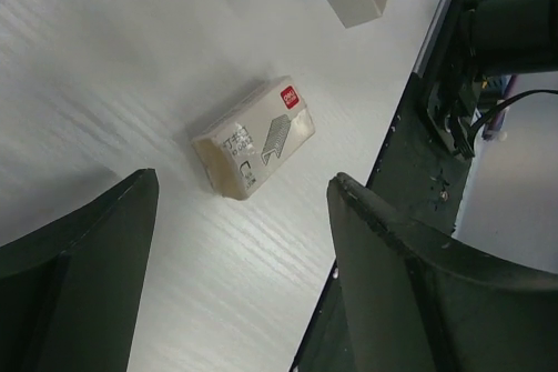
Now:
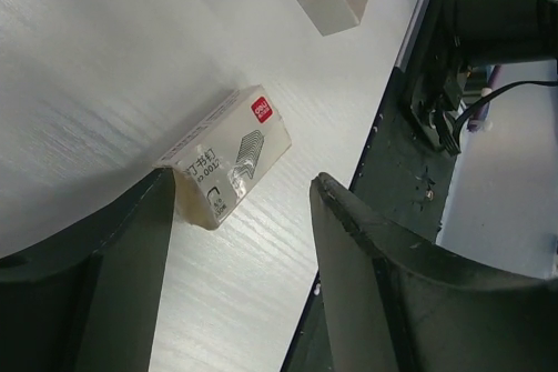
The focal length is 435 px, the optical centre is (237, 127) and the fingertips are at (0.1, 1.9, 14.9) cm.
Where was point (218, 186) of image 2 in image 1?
[250, 161]
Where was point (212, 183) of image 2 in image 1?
[244, 158]
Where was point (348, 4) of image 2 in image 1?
out of view
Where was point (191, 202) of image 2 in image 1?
[224, 175]
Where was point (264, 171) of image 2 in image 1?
[290, 152]
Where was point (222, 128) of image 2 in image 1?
[254, 109]
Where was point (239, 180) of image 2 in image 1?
[267, 158]
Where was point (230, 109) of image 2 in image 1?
[262, 94]
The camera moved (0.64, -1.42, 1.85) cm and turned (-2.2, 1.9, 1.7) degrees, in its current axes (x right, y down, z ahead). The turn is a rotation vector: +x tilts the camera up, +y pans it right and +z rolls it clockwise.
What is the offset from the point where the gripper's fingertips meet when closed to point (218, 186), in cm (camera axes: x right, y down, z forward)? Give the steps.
Match in image 1: (250, 161)
Lens distortion: small
Without the rotation = (250, 161) rotated by (2.2, -1.9, -1.7) degrees = (236, 144)
Shift in y = 144 − 186 = -42 px
Pixels from centre = 144 − 127 = 17 px
Depth = (focal length × move down − pixels from centre × move ahead) / shift = (435 × (-1.42) − 17 × 1.85) / (-42) = (-617.7 − 31.45) / (-42) = -649.15 / (-42) = 15.5 cm
Right of the camera = (x − centre x) × depth / focal length = (218 − 237) × 15.5 / 435 = -0.7 cm
Down from the camera = (y − centre y) × depth / focal length = (186 − 127) × 15.5 / 435 = 2.1 cm
Offset = (right, down, depth) − fingertips = (-0.7, 2.1, 15.5) − (0.1, 1.9, 14.9) = (-0.8, 0.2, 0.6) cm
Would the fingertips close on that exact spot? yes
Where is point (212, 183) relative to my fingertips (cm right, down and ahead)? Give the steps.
Match in image 1: (244, 158)
Lens distortion: small
Without the rotation = (244, 158) rotated by (2.2, -1.9, -1.7) degrees = (230, 141)
Shift in y = 141 − 183 = -42 px
Pixels from centre = 141 − 127 = 14 px
Depth = (focal length × move down − pixels from centre × move ahead) / shift = (435 × (-1.42) − 14 × 1.85) / (-42) = (-617.7 − 25.9) / (-42) = -643.6 / (-42) = 15.3 cm
Right of the camera = (x − centre x) × depth / focal length = (212 − 237) × 15.3 / 435 = -0.9 cm
Down from the camera = (y − centre y) × depth / focal length = (183 − 127) × 15.3 / 435 = 2.0 cm
Offset = (right, down, depth) − fingertips = (-0.9, 2.0, 15.3) − (0.1, 1.9, 14.9) = (-1.0, 0.1, 0.4) cm
Would the fingertips close on that exact spot? yes
